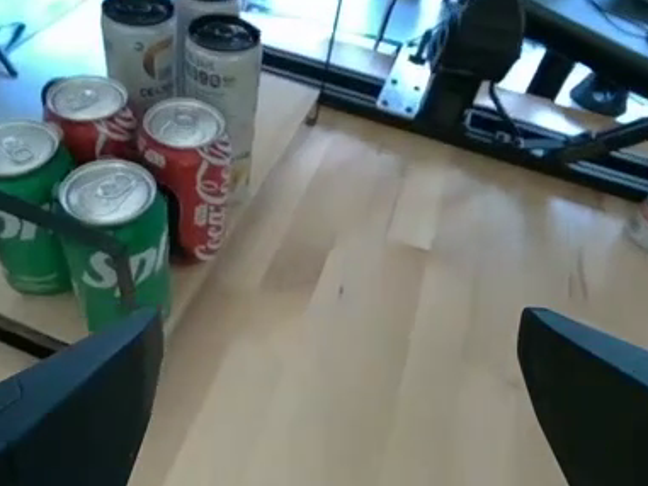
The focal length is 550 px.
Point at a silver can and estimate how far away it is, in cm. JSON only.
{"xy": [136, 11], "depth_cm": 40.3}
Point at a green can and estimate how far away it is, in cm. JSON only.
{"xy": [16, 155], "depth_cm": 33.2}
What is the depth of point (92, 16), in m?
2.493
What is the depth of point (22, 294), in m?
0.405
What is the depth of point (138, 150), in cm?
37.1
